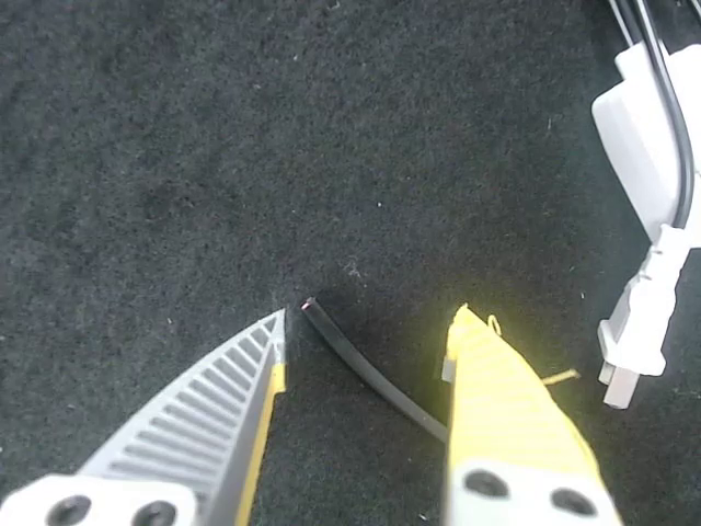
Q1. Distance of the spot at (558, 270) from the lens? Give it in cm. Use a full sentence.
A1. From the viewpoint of this photo, the spot at (558, 270) is 14 cm away.

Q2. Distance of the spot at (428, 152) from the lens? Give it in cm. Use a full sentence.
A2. From the viewpoint of this photo, the spot at (428, 152) is 13 cm away.

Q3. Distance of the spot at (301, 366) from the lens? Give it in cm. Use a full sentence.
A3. From the viewpoint of this photo, the spot at (301, 366) is 14 cm away.

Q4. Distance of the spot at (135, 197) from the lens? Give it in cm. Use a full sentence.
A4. From the viewpoint of this photo, the spot at (135, 197) is 13 cm away.

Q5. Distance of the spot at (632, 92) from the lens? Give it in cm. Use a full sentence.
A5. From the viewpoint of this photo, the spot at (632, 92) is 13 cm away.

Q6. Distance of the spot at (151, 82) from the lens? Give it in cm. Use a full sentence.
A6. From the viewpoint of this photo, the spot at (151, 82) is 13 cm away.

